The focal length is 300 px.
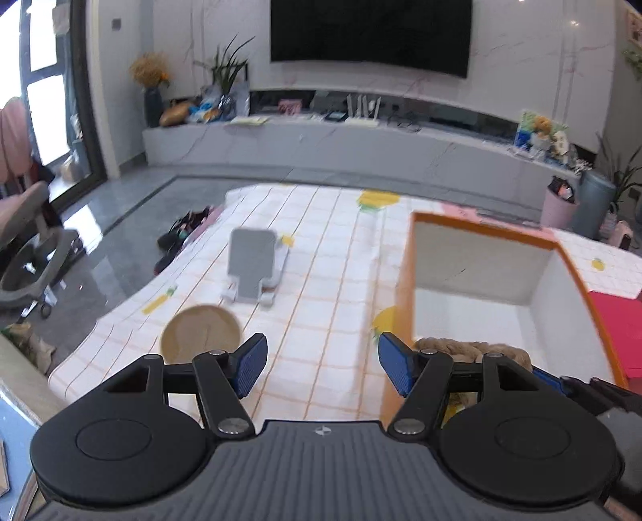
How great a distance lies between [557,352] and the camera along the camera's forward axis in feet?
0.84

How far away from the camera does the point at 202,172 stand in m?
1.75

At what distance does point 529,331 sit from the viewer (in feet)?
1.04

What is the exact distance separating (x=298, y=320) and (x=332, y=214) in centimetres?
25.0

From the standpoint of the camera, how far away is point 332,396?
0.27m

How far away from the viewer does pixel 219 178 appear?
1.68 meters

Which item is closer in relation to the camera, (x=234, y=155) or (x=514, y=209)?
(x=514, y=209)

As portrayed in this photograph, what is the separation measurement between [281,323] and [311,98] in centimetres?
175.6

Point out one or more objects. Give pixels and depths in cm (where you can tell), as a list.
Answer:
- box [405,281]
- plush toy [462,347]
- round brown cup [201,337]: 24.5 cm
- grey phone stand [253,265]: 36.3 cm

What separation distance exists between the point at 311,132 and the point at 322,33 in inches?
24.39

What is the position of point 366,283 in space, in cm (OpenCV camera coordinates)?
(5.7, 1.9, 39.2)

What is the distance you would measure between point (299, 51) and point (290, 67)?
153 mm

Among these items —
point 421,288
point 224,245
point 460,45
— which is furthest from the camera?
point 460,45

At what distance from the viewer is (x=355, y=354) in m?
0.31

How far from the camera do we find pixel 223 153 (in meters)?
1.78

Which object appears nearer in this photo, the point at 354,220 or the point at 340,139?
the point at 354,220

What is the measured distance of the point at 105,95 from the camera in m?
1.43

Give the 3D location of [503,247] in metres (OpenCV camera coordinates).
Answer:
(0.220, -0.026, 0.319)
